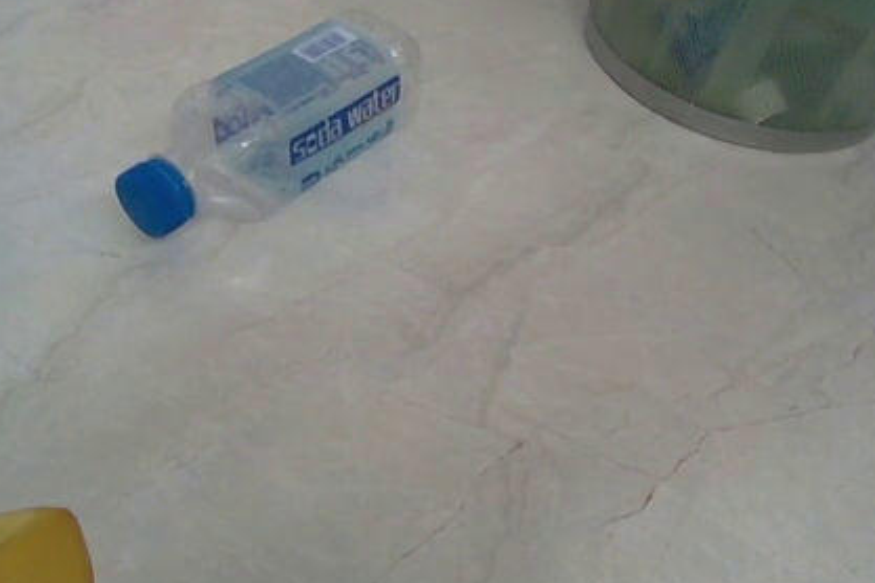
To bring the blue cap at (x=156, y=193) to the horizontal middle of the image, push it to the right.
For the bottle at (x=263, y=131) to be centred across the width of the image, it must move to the right.
